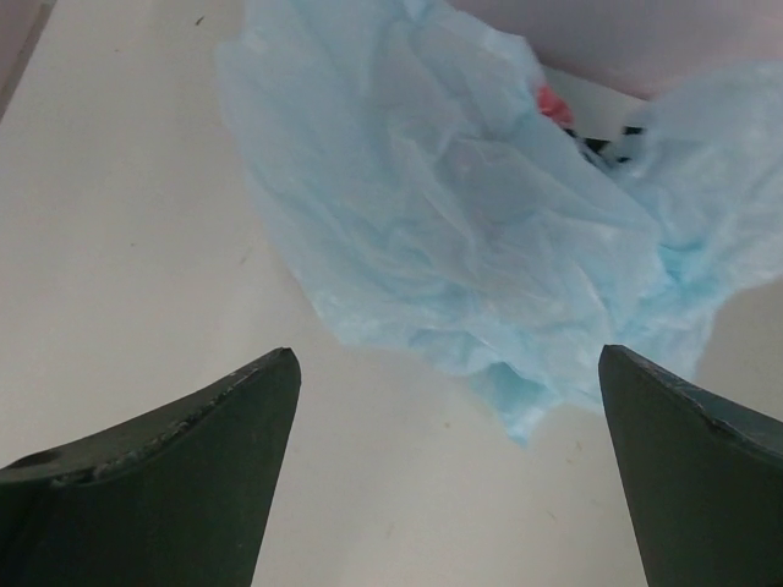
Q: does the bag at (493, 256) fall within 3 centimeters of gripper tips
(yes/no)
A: No.
